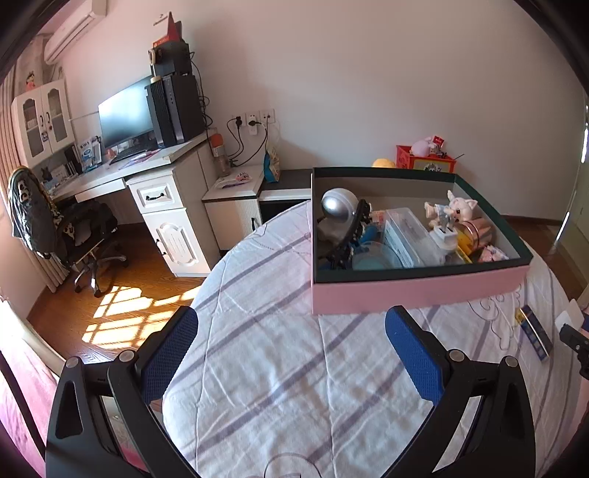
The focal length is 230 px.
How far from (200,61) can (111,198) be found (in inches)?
56.83

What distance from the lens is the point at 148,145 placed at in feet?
3.582

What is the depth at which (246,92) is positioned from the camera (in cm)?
107.4

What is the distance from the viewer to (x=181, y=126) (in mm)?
914

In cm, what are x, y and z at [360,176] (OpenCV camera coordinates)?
(11.8, -11.1, 35.8)

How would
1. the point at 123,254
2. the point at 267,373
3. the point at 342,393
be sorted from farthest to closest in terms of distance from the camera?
the point at 123,254 → the point at 267,373 → the point at 342,393

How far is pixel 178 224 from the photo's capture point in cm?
101.8

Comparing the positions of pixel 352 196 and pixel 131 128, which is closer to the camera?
pixel 352 196

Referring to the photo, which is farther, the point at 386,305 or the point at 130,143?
the point at 130,143

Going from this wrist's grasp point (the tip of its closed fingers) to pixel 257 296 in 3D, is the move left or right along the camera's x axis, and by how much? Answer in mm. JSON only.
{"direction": "left", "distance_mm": 34}

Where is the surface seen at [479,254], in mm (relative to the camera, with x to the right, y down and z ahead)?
(256, 17, 227)

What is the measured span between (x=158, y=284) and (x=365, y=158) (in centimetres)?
152.0

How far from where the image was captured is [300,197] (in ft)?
3.530

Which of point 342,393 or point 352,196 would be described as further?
point 352,196

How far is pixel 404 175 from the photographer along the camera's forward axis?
0.348 metres

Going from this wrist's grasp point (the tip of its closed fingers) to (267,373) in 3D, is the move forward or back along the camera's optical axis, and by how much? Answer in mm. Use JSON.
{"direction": "forward", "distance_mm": 37}

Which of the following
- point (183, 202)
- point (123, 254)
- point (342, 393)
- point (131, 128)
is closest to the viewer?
point (342, 393)

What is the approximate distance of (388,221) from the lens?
224 millimetres

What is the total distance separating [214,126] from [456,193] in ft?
4.323

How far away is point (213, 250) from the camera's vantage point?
124.7cm

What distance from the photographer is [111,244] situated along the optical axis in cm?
151.2

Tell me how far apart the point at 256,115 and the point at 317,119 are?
1.166ft

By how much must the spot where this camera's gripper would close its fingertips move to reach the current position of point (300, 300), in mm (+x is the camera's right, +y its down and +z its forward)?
(12, 25, 98)

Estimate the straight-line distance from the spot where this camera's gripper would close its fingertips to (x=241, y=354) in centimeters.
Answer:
9.4

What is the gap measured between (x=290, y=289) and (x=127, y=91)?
61.09 inches

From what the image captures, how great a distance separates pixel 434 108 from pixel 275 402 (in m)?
1.571

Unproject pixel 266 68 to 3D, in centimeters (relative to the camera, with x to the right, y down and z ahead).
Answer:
(-12.9, -96.7, 98.2)
